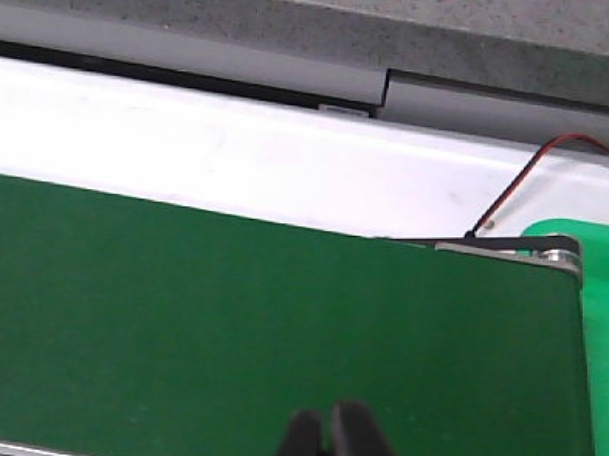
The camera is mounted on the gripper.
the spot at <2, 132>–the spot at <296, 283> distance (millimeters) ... 272
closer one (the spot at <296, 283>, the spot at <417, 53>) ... spot at <296, 283>
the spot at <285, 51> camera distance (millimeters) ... 542
